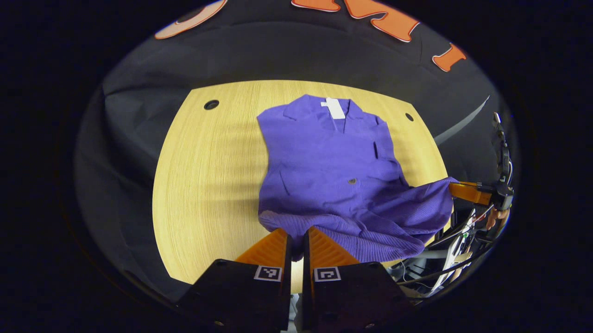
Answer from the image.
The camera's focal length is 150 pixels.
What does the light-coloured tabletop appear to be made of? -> Wood or wood laminate
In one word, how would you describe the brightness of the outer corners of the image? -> Dark
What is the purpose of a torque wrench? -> A torque wrench is used to tighten a fastener to a specified torque.
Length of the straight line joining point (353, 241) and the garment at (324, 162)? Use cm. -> 23.9
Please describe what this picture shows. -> A wide-angle view shows a purple collared garment spread on a light surface, with gripper fingers in the foreground and another gripper holding part of the fabric at the right.
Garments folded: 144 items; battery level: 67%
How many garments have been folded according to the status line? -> The status line reports that 144 garments have been folded.
